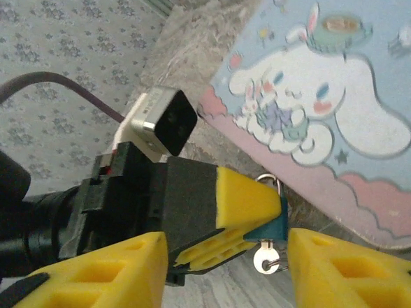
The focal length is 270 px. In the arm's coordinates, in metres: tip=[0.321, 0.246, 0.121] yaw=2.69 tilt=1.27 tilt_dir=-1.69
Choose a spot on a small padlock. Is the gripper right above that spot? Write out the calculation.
Small padlock: at (271, 225)
Going straight down, the gripper lands at: (284, 261)
Gap right in the picture ~ -0.018 m
Gap up in the picture ~ 0.027 m
Picture right, in the arm's axes = (cos(yaw), sin(yaw)) = (cos(2.69), sin(2.69)) = (-0.900, 0.436)
Picture up, in the arm's axes = (-sin(yaw), cos(yaw)) = (-0.436, -0.900)
Move = gap right * picture right + gap up * picture up = -0.018 * (-0.900, 0.436) + 0.027 * (-0.436, -0.900) = (0.004, -0.032) m
Target = tip + move = (0.321, 0.246) + (0.004, -0.032) = (0.325, 0.214) m
Length of the move = sqrt(0.004**2 + (-0.032)**2) = 0.032 m
Lined up (within 0.02 m)? 0.032 >= 0.02, so no
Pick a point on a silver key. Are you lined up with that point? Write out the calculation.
Silver key: at (266, 260)
Going straight down, the gripper lands at: (284, 261)
Gap right in the picture ~ -0.030 m
Gap up in the picture ~ 0.012 m
Picture right, in the arm's axes = (cos(yaw), sin(yaw)) = (cos(2.69), sin(2.69)) = (-0.900, 0.436)
Picture up, in the arm's axes = (-sin(yaw), cos(yaw)) = (-0.436, -0.900)
Move = gap right * picture right + gap up * picture up = -0.030 * (-0.900, 0.436) + 0.012 * (-0.436, -0.900) = (0.022, -0.024) m
Target = tip + move = (0.321, 0.246) + (0.022, -0.024) = (0.343, 0.222) m
Length of the move = sqrt(0.022**2 + (-0.024)**2) = 0.033 m
Lined up (within 0.02 m)? 0.033 >= 0.02, so no
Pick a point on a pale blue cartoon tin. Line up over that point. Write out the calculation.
Pale blue cartoon tin: at (363, 112)
Going straight down, the gripper lands at: (284, 261)
Gap right in the picture ~ 0.051 m
Gap up in the picture ~ 0.047 m
Picture right, in the arm's axes = (cos(yaw), sin(yaw)) = (cos(2.69), sin(2.69)) = (-0.900, 0.436)
Picture up, in the arm's axes = (-sin(yaw), cos(yaw)) = (-0.436, -0.900)
Move = gap right * picture right + gap up * picture up = 0.051 * (-0.900, 0.436) + 0.047 * (-0.436, -0.900) = (-0.066, -0.020) m
Target = tip + move = (0.321, 0.246) + (-0.066, -0.020) = (0.255, 0.226) m
Length of the move = sqrt((-0.066)**2 + (-0.020)**2) = 0.069 m
Lined up to begin with (within 0.02 m)? 0.069 >= 0.02, so no
